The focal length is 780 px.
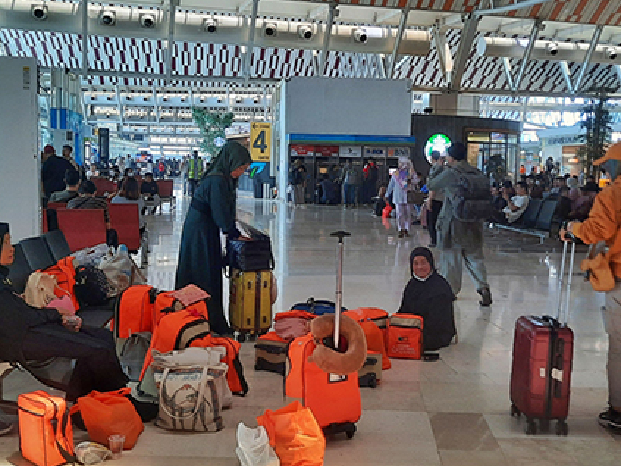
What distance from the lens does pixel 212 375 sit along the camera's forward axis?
13.1ft

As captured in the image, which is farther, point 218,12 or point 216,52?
point 216,52

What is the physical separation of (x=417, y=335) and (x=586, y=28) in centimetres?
2305

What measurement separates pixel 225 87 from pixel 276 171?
13365 millimetres

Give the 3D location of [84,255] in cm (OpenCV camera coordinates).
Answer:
(-180, 18, 614)

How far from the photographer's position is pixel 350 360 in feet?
12.6

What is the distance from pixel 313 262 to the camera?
1102 centimetres

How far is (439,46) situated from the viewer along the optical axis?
2322 centimetres

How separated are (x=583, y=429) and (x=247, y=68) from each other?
62.3 ft

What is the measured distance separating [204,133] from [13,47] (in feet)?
55.1

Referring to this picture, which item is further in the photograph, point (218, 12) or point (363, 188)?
point (363, 188)

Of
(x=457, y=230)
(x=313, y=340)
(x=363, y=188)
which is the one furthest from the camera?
(x=363, y=188)

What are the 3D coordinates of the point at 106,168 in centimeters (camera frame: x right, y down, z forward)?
(-755, -239, 2857)

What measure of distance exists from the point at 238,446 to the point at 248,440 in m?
0.15

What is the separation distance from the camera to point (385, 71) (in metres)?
25.3

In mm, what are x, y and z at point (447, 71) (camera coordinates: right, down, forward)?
(4093, -4846, 23515)

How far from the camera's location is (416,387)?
4.90 meters

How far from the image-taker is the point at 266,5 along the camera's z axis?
21.2m

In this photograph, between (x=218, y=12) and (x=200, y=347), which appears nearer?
(x=200, y=347)

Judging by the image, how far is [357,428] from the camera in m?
4.10

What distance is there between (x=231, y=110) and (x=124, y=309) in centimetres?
4792

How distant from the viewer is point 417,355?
558 centimetres

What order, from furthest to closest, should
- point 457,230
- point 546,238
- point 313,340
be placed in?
point 546,238 > point 457,230 > point 313,340
